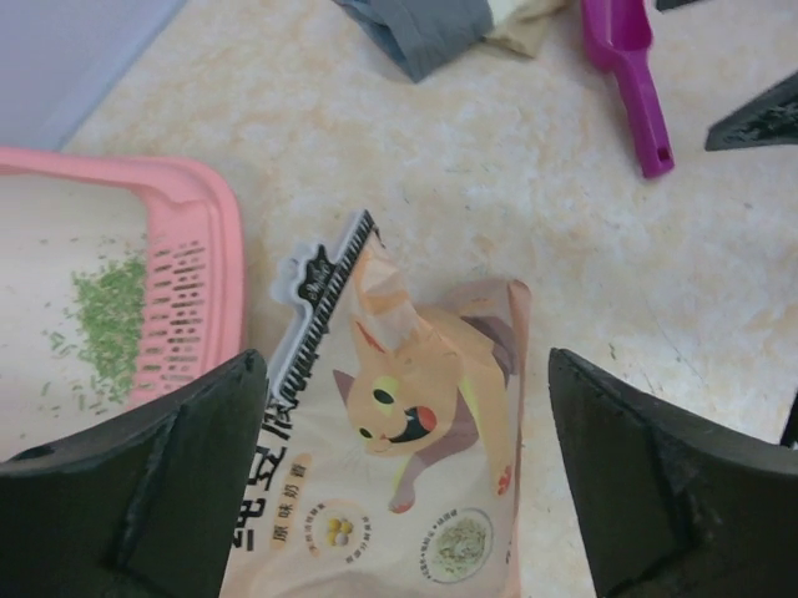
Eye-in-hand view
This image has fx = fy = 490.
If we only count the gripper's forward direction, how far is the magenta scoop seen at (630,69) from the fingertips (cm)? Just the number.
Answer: 35.7
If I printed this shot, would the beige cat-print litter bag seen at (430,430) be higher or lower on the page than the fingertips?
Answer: Lower
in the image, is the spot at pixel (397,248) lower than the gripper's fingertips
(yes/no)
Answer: No
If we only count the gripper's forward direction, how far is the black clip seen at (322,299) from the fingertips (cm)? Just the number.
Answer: 11.5
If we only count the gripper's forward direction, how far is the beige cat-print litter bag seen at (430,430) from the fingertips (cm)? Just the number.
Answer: 4.6
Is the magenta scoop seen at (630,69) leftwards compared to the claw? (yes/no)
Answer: No
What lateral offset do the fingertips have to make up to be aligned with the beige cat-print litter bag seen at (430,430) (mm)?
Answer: right: 14
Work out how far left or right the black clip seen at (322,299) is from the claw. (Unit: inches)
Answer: left: 2.1
